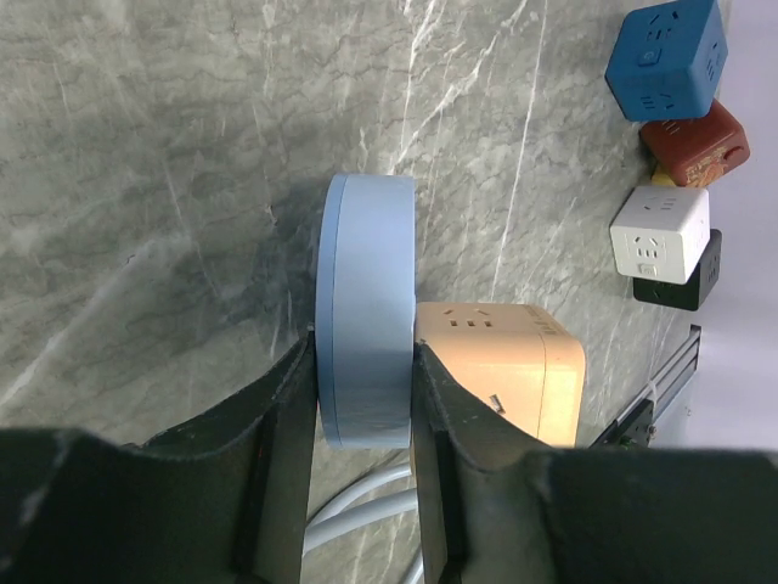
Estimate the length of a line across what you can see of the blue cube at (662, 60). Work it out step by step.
Actual span ≈ 8.4 cm
Edges: (609, 64), (726, 56)
Span in pixels = √((726 - 609)² + (64 - 56)²) = 117 px
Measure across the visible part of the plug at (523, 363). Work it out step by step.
Actual span ≈ 6.1 cm
Edges: (444, 303), (579, 406)
Span in pixels = √((579 - 444)² + (406 - 303)²) = 170 px
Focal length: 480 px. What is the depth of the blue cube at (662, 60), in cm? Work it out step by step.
Distance = focal length · actual span / span in pixels = 480 · 8.4 / 117 = 34.5 cm
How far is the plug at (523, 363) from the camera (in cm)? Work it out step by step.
Distance = focal length · actual span / span in pixels = 480 · 6.1 / 170 = 17.2 cm
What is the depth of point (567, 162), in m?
0.345
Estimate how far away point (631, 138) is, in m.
0.409
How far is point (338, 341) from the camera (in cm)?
13.1
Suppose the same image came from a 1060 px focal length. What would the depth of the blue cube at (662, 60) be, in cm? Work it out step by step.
Distance = focal length · actual span / span in pixels = 1060 · 8.4 / 117 = 76.1 cm
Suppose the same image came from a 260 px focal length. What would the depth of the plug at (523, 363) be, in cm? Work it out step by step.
Distance = focal length · actual span / span in pixels = 260 · 6.1 / 170 = 9.3 cm
